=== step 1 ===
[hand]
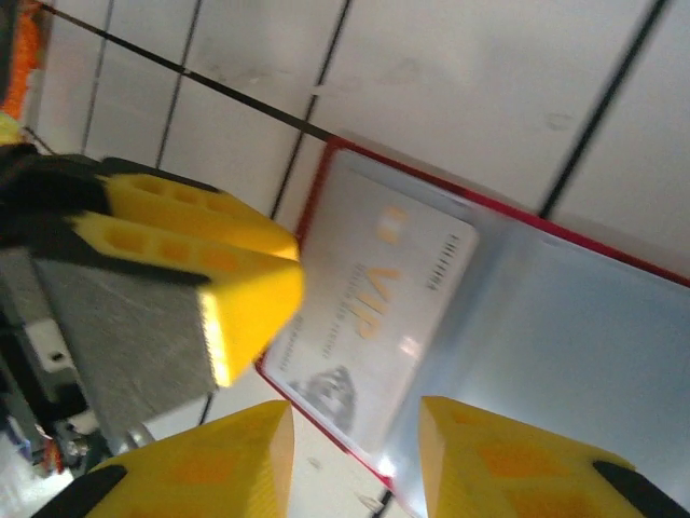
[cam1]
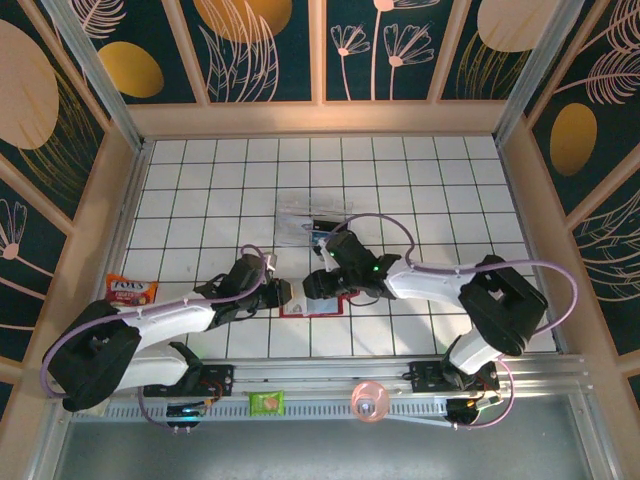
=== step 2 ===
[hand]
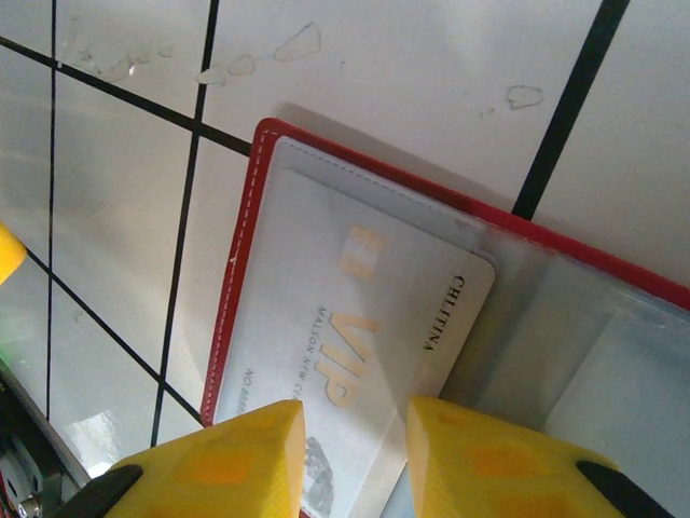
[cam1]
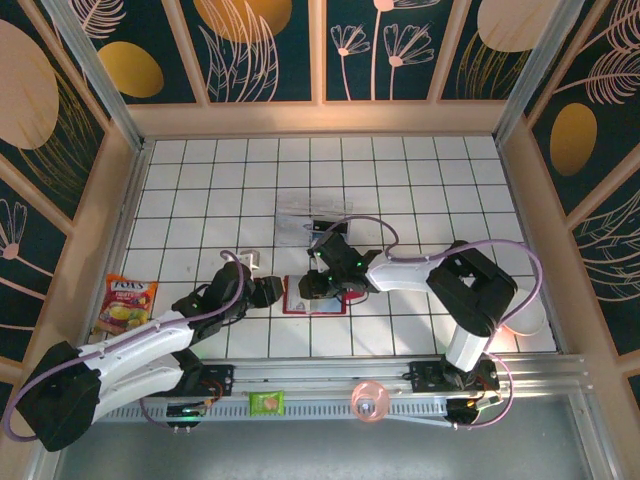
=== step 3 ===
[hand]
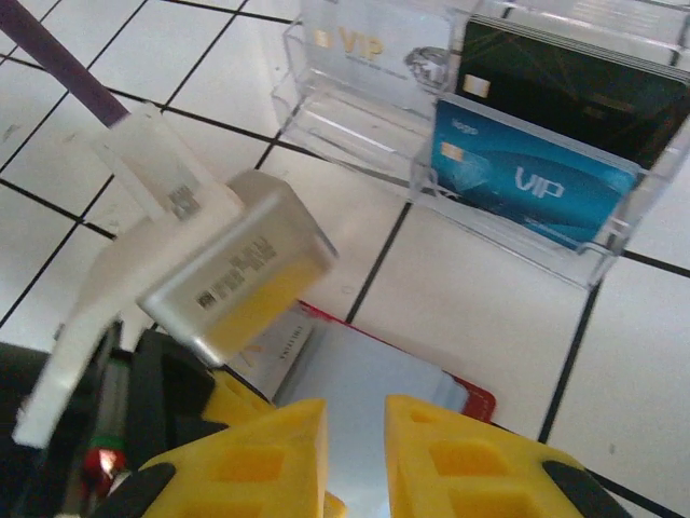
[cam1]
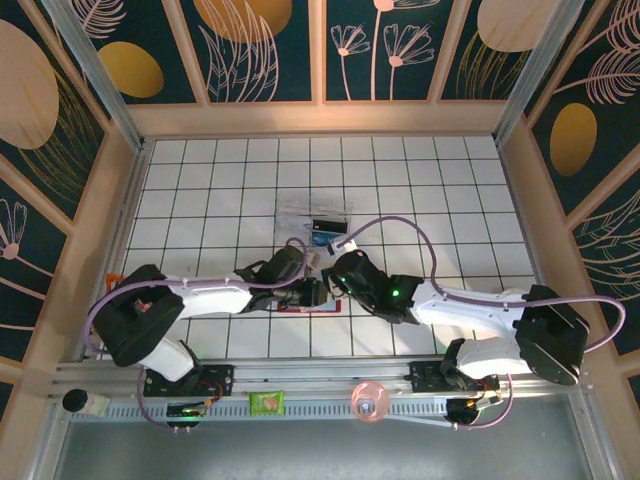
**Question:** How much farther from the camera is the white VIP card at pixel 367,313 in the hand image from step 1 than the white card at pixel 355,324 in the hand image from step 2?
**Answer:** 47 mm

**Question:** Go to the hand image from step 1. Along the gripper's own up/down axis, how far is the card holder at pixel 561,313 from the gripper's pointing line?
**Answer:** up 13 mm

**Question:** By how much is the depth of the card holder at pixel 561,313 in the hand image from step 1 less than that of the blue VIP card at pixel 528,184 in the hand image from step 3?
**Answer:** 82 mm

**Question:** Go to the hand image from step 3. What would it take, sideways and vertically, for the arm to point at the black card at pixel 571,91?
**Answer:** right 87 mm, then up 59 mm

